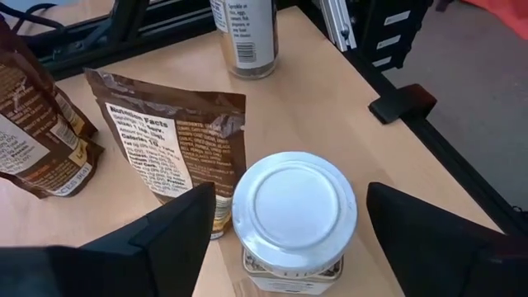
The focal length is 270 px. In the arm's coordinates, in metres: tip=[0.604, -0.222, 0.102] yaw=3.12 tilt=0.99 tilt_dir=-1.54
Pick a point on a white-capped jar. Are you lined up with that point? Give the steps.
White-capped jar: at (294, 209)
Where the gripper would land if it went straight down: (290, 197)
Error right in the image ~ 0.000 m
Error up in the image ~ -0.011 m
Image right, in the arm's axes = (cos(yaw), sin(yaw)) = (cos(3.12), sin(3.12)) = (-1.000, 0.022)
Image up, in the arm's axes = (-sin(yaw), cos(yaw)) = (-0.022, -1.000)
Move = error right * image right + error up * image up = 0.000 * (-1.000, 0.022) + (-0.011) * (-0.022, -1.000) = (0.000, 0.011) m
New position = tip + move = (0.604, -0.222) + (0.000, 0.011) = (0.604, -0.211) m
Distance to move = sqrt(0.000**2 + 0.011**2) = 0.011 m
Lined up (within 0.02 m)? 0.011 < 0.02, so yes
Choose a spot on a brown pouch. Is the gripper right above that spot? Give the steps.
Brown pouch: at (178, 148)
Where the gripper would land if it went straight down: (290, 197)
Error right in the image ~ -0.055 m
Error up in the image ~ 0.030 m
Image right, in the arm's axes = (cos(yaw), sin(yaw)) = (cos(3.12), sin(3.12)) = (-1.000, 0.022)
Image up, in the arm's axes = (-sin(yaw), cos(yaw)) = (-0.022, -1.000)
Move = error right * image right + error up * image up = -0.055 * (-1.000, 0.022) + 0.030 * (-0.022, -1.000) = (0.054, -0.031) m
New position = tip + move = (0.604, -0.222) + (0.054, -0.031) = (0.658, -0.253) m
Distance to move = sqrt(0.054**2 + (-0.031)**2) = 0.062 m
Lined up (within 0.02 m)? 0.062 >= 0.02, so no
